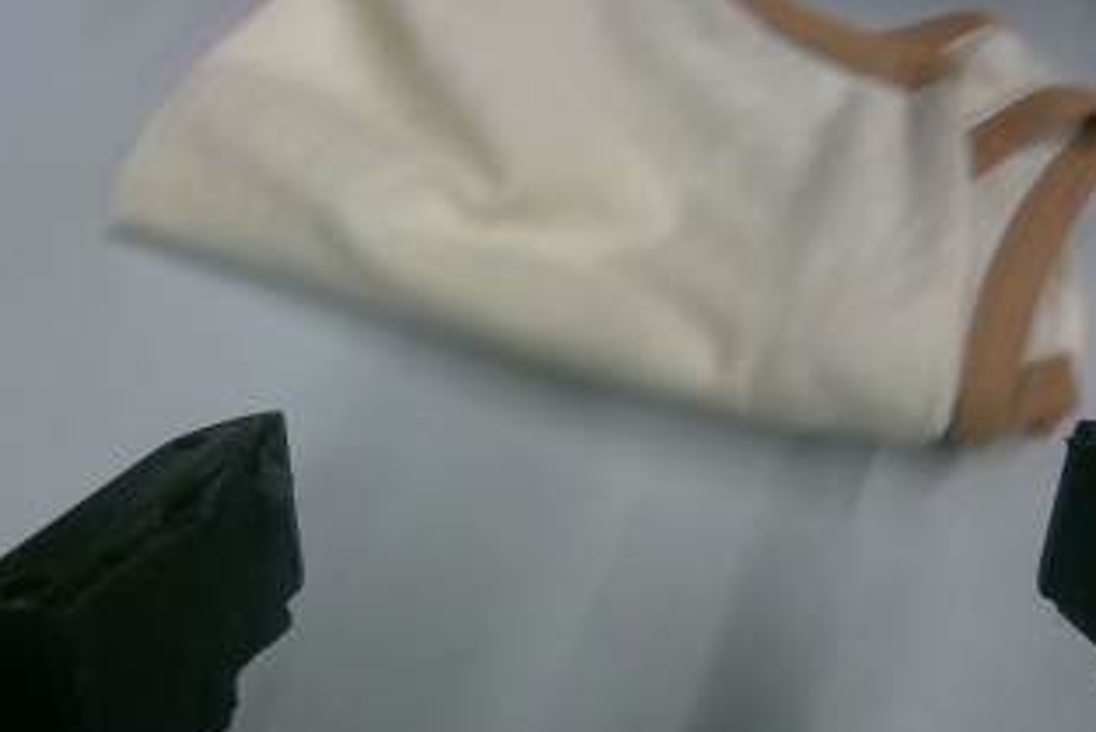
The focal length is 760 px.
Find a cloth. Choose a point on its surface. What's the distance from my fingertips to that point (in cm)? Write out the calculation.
Where the fingertips would meet: at (663, 467), depth: about 11.4 cm
Cloth: at (593, 222), depth: about 19.6 cm
Ahead = object depth - fingertip depth = 19.6 - 11.4 = 8.2 cm
Right of the fingertips: about -1.1 cm
Down from the fingertips: about -5.8 cm
Total distance = sqrt(ahead^2 + right^2 + down^2) = sqrt(8.2^2 + (-1.1)^2 + (-5.8)^2) = 10.1 cm
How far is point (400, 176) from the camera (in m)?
0.21
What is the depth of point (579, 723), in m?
0.14
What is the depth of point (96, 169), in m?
0.21
